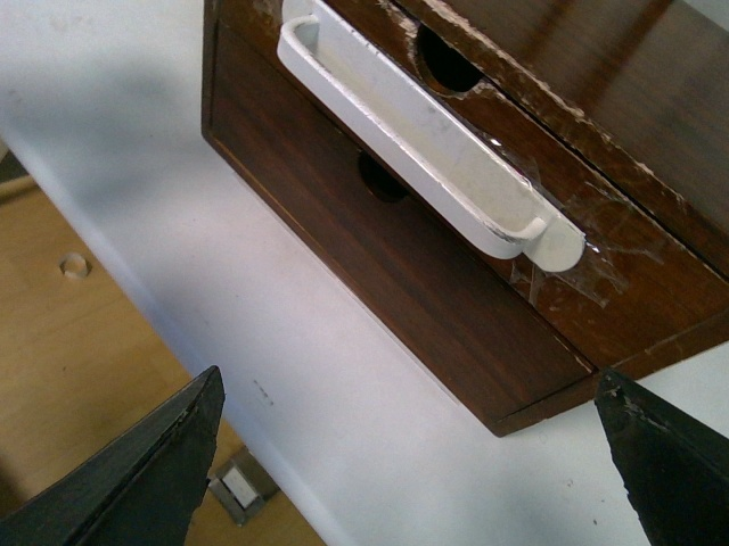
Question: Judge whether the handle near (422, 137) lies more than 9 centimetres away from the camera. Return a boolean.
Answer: true

